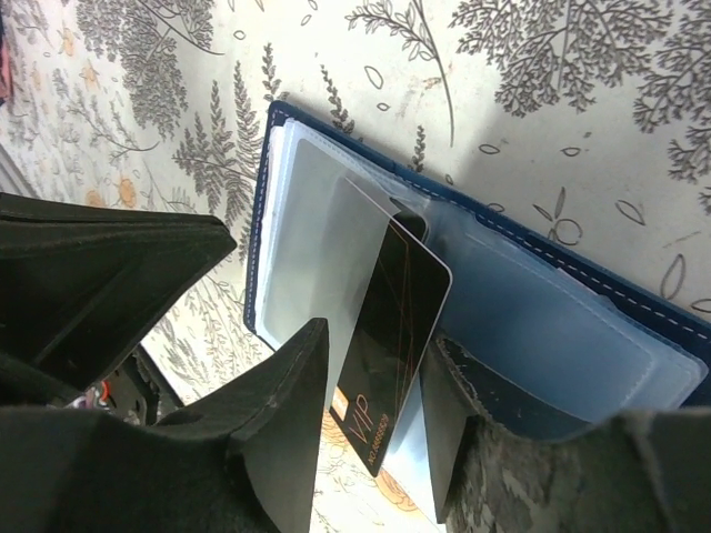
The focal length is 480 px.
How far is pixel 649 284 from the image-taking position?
10.7 centimetres

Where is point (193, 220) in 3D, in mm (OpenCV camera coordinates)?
(-62, -18, 189)

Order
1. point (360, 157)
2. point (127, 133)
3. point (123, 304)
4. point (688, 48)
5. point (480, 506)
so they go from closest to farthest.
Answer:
point (480, 506) → point (688, 48) → point (360, 157) → point (123, 304) → point (127, 133)

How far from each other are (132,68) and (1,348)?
14.9 cm

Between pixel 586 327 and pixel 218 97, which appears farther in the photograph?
pixel 218 97

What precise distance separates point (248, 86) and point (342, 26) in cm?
5.2

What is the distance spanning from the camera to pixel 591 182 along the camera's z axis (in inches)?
4.32

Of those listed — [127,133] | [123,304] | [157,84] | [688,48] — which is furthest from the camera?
[127,133]

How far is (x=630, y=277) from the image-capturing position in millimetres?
109

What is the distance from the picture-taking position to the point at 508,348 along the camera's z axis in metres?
0.130

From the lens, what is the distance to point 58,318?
0.169 metres

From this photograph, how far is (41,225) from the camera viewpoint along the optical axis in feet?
0.524

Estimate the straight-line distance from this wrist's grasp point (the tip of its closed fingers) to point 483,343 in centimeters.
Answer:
3.4

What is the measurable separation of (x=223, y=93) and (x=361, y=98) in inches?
2.88

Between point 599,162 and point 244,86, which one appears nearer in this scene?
point 599,162

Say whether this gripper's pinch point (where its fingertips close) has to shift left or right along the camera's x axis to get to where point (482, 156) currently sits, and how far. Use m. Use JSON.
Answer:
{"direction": "right", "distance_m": 0.028}

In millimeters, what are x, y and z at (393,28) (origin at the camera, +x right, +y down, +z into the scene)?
(11, -67, 135)

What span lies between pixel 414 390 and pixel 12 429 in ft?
0.394

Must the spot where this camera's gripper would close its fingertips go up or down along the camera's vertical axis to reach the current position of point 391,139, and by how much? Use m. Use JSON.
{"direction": "up", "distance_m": 0.058}

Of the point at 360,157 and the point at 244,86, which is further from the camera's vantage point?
the point at 244,86

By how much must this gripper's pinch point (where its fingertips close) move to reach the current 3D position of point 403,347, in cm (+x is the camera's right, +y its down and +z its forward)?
(0.8, 0.3, -1.3)

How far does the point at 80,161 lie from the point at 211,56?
0.555ft

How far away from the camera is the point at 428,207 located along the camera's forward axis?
0.458 ft

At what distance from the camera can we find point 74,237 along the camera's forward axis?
160mm

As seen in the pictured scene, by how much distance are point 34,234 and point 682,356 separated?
0.183m

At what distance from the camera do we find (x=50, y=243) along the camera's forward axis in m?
0.154

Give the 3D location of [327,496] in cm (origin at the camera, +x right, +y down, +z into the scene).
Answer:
(-1.3, 10.6, 21.9)
